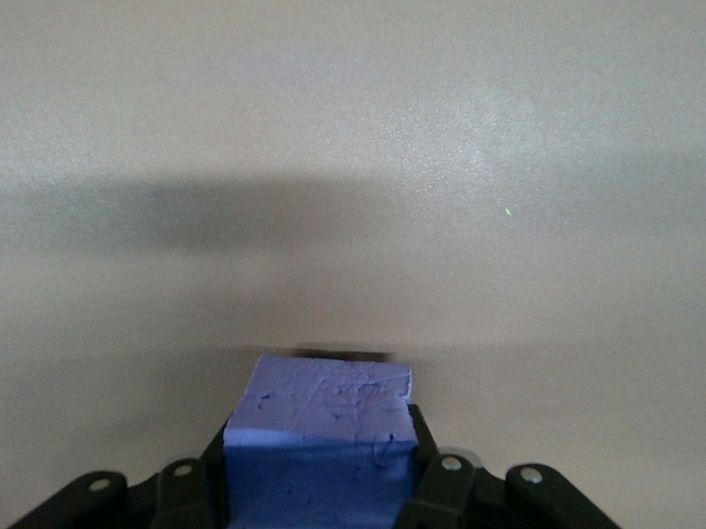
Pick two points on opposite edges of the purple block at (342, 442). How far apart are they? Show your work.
Physical size ≈ 5.4 cm
Edges: (224, 442), (416, 442)
Size in the image = 416 - 224 = 192 px
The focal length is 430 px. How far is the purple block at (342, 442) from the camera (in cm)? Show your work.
Depth = focal length × physical size / size in the image = 430 × 5.4 / 192 = 12.1 cm
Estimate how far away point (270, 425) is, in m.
0.121
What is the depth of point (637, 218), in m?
0.180
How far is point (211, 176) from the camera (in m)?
0.173
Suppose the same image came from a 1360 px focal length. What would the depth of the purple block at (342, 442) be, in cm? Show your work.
Depth = focal length × physical size / size in the image = 1360 × 5.4 / 192 = 38.3 cm
